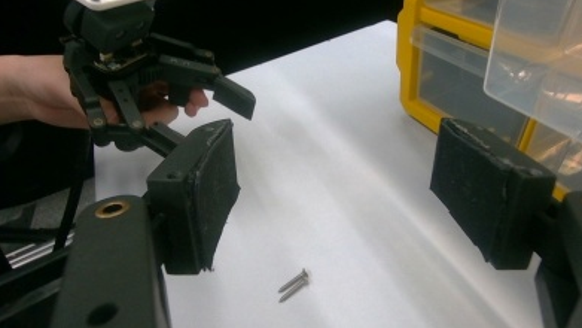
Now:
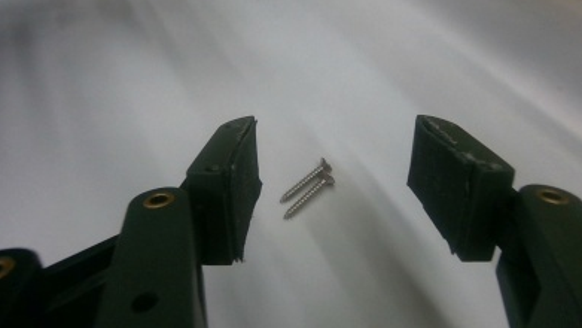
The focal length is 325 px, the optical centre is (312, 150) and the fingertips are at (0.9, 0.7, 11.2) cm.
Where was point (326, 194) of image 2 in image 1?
[304, 289]
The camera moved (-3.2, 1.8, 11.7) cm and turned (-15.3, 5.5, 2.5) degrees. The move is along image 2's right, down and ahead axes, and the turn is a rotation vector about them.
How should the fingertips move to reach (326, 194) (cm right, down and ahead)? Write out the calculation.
Match in image 1: (304, 289)
Lens distortion: small
Without the rotation = (304, 289) rotated by (15.3, -5.5, -2.5) degrees = (278, 196)
Shift in x = 278 − 326 = -48 px
Pixels from centre = 278 − 312 = -34 px
Depth = (focal length × move right − pixels from centre × move ahead) / shift = (325 × (-3.2) − (-34) × 11.7) / (-48) = (-1040 − (-397.8)) / (-48) = -642.2 / (-48) = 13.4 cm
Right of the camera = (x − centre x) × depth / focal length = (326 − 312) × 13.4 / 325 = 0.6 cm
Down from the camera = (y − centre y) × depth / focal length = (194 − 150) × 13.4 / 325 = 1.8 cm
From the fingertips = (right, down, depth) − fingertips = (0.6, 1.8, 13.4) − (0.9, 0.7, 11.2) = (-0.3, 1.1, 2.2) cm
Between the fingers? no
